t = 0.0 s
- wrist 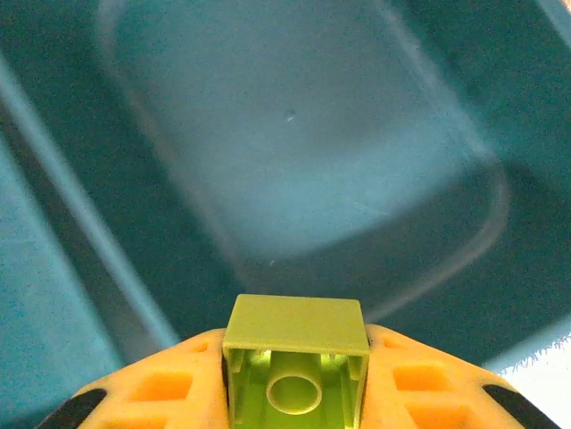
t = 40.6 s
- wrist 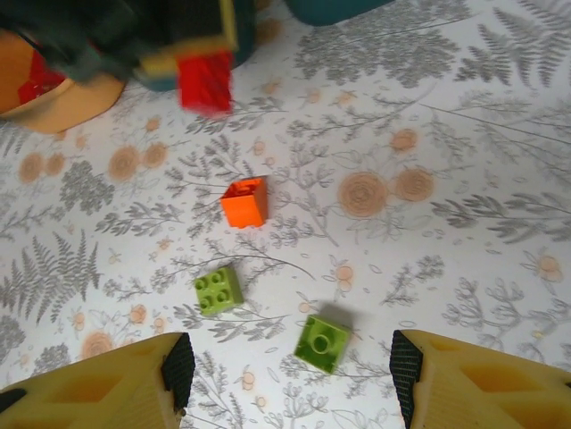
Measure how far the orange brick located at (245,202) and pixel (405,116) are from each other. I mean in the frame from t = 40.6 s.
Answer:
150 mm
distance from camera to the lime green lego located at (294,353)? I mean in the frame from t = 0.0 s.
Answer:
76 mm
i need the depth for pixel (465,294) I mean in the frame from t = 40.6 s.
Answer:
246 mm
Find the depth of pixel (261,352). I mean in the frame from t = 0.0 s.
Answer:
78 mm
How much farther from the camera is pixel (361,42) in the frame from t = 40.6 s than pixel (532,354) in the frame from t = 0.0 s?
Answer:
213 mm
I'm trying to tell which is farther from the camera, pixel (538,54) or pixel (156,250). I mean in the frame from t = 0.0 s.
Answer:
Pixel (156,250)
